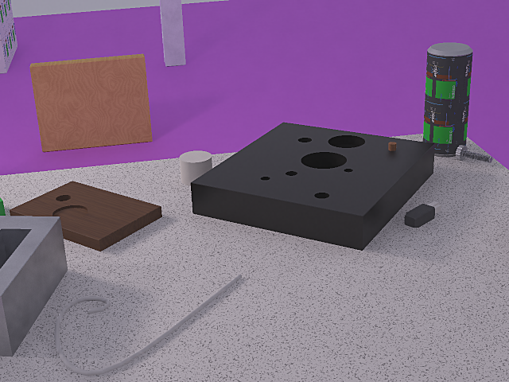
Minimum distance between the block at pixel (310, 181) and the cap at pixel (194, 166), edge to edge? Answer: 1.1 in.
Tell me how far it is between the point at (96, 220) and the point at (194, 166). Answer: 5.9 in.
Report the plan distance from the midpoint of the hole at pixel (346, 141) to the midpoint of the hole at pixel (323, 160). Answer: 2.6 in.
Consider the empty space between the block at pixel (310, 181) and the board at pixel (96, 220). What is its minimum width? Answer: 1.3 in.
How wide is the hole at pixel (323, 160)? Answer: 2.0 in.
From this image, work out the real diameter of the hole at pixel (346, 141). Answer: 1.7 in.
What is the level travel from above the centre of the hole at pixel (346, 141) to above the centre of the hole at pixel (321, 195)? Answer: 6.4 in.
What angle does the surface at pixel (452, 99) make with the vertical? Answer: 0°.
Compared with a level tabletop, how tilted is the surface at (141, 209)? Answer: 0°.
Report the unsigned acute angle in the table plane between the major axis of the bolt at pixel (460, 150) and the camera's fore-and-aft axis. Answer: 47°.
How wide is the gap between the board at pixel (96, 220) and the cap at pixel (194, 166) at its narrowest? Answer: 3.3 in.
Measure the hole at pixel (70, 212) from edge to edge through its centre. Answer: 1.5 in.
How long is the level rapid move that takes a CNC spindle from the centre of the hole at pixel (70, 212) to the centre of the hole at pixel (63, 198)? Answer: 1.7 in.
